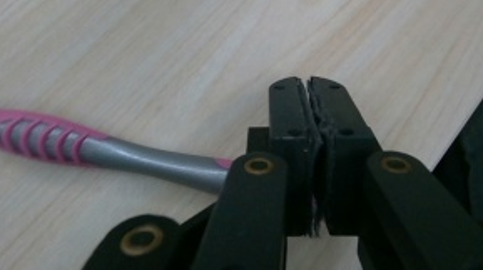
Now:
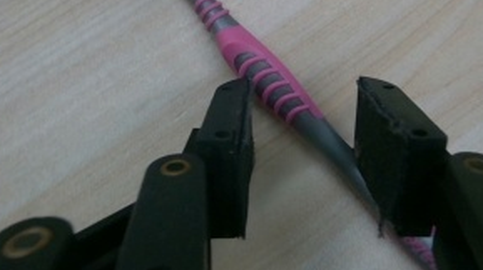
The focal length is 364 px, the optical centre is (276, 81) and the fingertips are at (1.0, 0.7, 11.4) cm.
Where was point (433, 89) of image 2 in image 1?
[243, 86]
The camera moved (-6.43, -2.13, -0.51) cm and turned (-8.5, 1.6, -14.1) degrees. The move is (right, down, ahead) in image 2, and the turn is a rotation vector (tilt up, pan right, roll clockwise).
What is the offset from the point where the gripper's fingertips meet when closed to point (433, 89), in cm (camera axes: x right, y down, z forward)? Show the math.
In image 1: (243, 86)
Lens distortion: small
Corrected for the turn = (243, 86) rotated by (8.5, -1.6, 14.1) degrees = (239, 23)
Disparity in x = 239 - 433 = -194 px
Pixels from centre = 239 - 276 = -37 px
Depth = (focal length * move right - pixels from centre * move ahead) / disparity = (364 * (-6.43) - (-37) * (-0.51)) / (-194) = (-2340.52 - 18.87) / (-194) = -2359.39 / (-194) = 12.2 cm
Right of the camera = (x - centre x) * depth / focal length = (433 - 276) * 12.2 / 364 = 5.3 cm
Down from the camera = (y - centre y) * depth / focal length = (89 - 81) * 12.2 / 364 = 0.3 cm
From the fingertips = (right, down, depth) - fingertips = (5.3, 0.3, 12.2) - (1.0, 0.7, 11.4) = (4.3, -0.4, 0.8) cm
Would closing now pinch that exact spot? maybe
